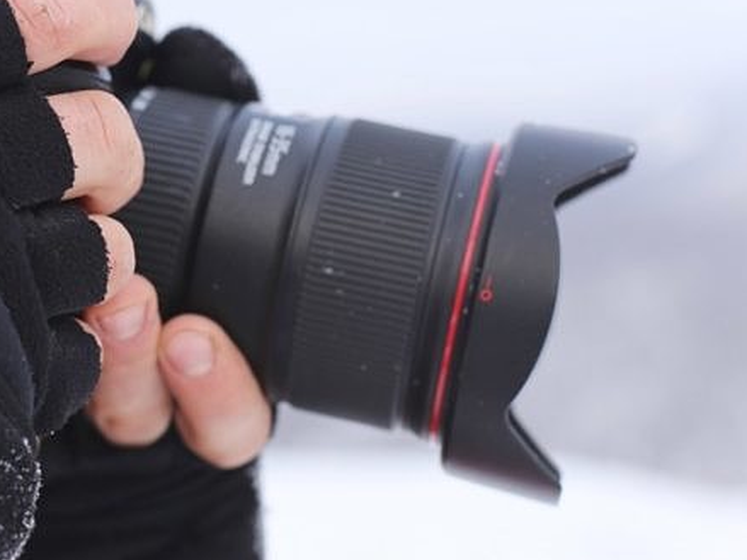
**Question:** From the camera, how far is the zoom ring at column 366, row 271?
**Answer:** ~21.8 inches

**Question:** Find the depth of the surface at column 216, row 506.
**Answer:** ~24.7 inches

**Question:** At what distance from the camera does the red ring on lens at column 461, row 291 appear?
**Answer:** ~21.4 inches

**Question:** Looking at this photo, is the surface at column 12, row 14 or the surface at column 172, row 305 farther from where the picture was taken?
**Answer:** the surface at column 172, row 305

